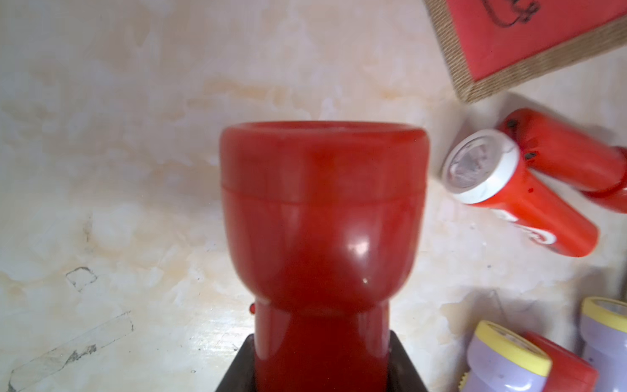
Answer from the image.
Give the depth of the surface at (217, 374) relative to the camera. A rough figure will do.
about 7 in
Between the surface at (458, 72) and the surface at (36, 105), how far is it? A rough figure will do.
about 10 in
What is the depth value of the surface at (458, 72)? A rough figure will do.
about 8 in
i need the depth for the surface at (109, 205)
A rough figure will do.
about 6 in
